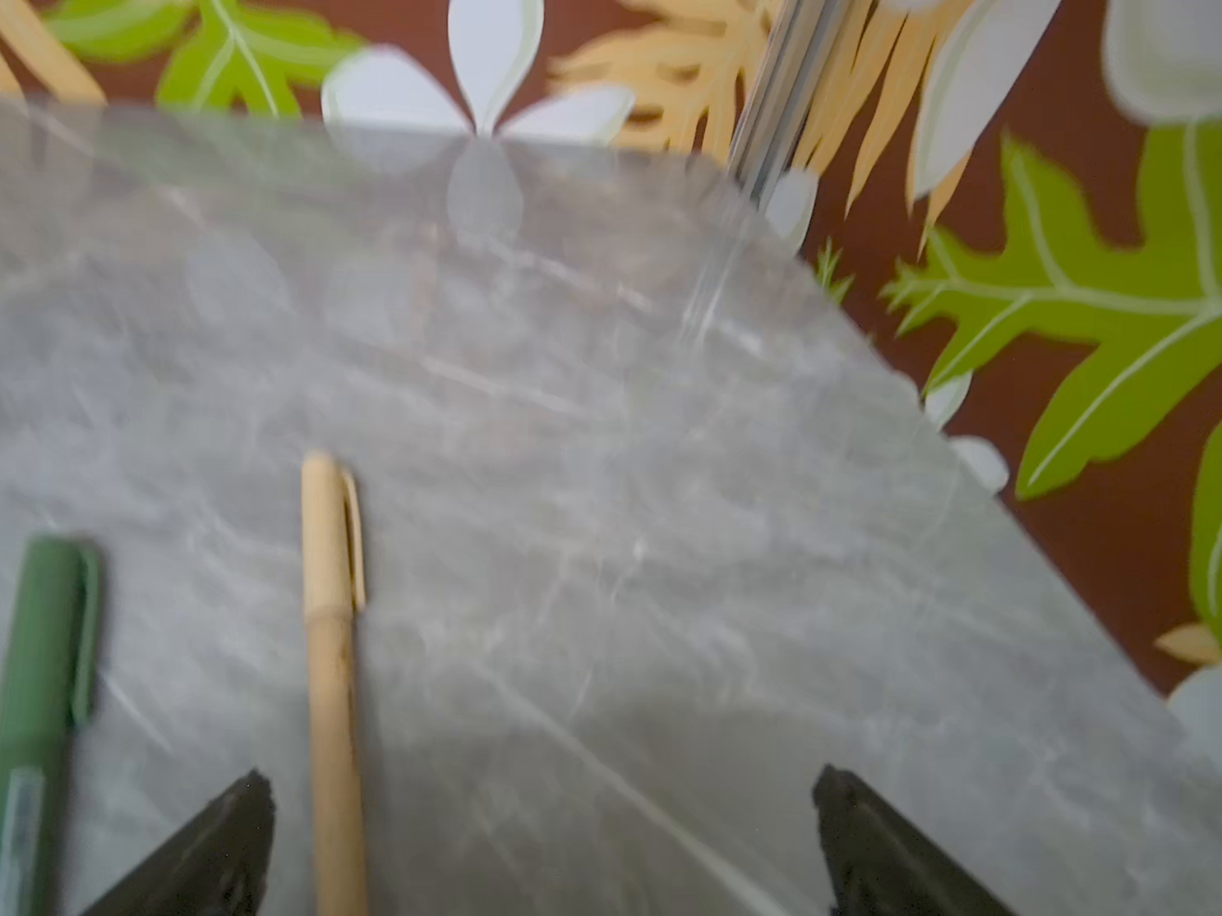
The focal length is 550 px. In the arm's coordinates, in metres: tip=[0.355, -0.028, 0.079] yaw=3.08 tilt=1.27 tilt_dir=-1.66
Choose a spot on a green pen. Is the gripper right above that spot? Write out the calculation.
Green pen: pixel (44, 692)
Where the gripper would land: (510, 888)
Error right in the picture ≈ -0.116 m
Error up in the picture ≈ 0.033 m
Picture right, in the arm's axes = (cos(yaw), sin(yaw)) = (cos(3.08), sin(3.08)) = (-0.998, 0.062)
Picture up, in the arm's axes = (-sin(yaw), cos(yaw)) = (-0.062, -0.998)
Move = error right · picture right + error up · picture up = -0.116 · (-0.998, 0.062) + 0.033 · (-0.062, -0.998) = (0.114, -0.040) m
Target = tip + move = (0.355, -0.028) + (0.114, -0.040) = (0.469, -0.068) m
Length of the move = √(0.114² + (-0.040)²) = 0.121 m
Lined up (within 0.02 m)? 0.121 ≥ 0.02, so no
